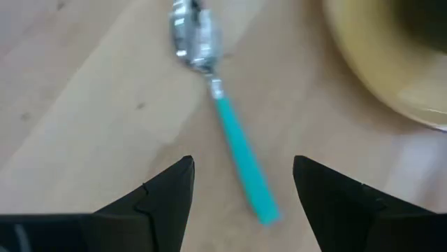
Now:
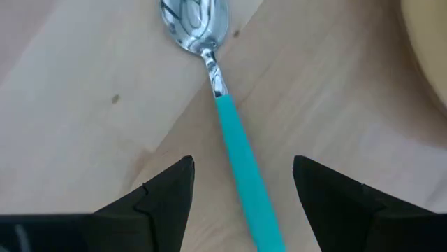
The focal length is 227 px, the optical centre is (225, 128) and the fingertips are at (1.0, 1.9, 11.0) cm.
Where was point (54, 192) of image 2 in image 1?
[93, 180]
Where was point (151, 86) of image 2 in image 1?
[167, 95]
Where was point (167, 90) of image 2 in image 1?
[179, 98]
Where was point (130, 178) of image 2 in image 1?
[154, 166]
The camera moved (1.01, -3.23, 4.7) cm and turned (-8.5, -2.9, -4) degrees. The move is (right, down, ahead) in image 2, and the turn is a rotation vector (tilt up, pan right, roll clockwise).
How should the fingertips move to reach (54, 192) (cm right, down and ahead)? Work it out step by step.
Match in image 1: (93, 180)
Lens distortion: small
Without the rotation = (93, 180) rotated by (8.5, 2.9, 4) degrees = (108, 136)
Parallax in y = 136 − 192 = -56 px
Pixels from centre = 136 − 128 = 8 px
Depth = (focal length × move down − pixels from centre × move ahead) ÷ parallax = (227 × (-3.23) − 8 × 4.7) ÷ (-56) = (-733.21 − 37.6) ÷ (-56) = -770.81 ÷ (-56) = 13.8 cm
Right of the camera = (x − centre x) × depth ÷ focal length = (54 − 225) × 13.8 ÷ 227 = -10.4 cm
Down from the camera = (y − centre y) × depth ÷ focal length = (192 − 128) × 13.8 ÷ 227 = 3.9 cm
Offset = (right, down, depth) − fingertips = (-10.4, 3.9, 13.8) − (1.0, 1.9, 11.0) = (-11.4, 2.0, 2.8) cm
Between the fingers? no
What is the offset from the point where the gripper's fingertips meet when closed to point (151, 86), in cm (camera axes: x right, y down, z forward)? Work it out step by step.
Match in image 1: (167, 95)
Lens distortion: small
Without the rotation = (167, 95) rotated by (8.5, 2.9, 4) degrees = (181, 56)
Parallax in x = 181 − 151 = 30 px
Pixels from centre = 181 − 225 = -44 px
Depth = (focal length × move right − pixels from centre × move ahead) ÷ parallax = (227 × 1.01 − (-44) × 4.7) ÷ 30 = (229.27 − (-206.8)) ÷ 30 = 436.07 ÷ 30 = 14.5 cm
Right of the camera = (x − centre x) × depth ÷ focal length = (151 − 225) × 14.5 ÷ 227 = -4.7 cm
Down from the camera = (y − centre y) × depth ÷ focal length = (86 − 128) × 14.5 ÷ 227 = -2.7 cm
Offset = (right, down, depth) − fingertips = (-4.7, -2.7, 14.5) − (1.0, 1.9, 11.0) = (-5.7, -4.6, 3.5) cm
Between the fingers? no
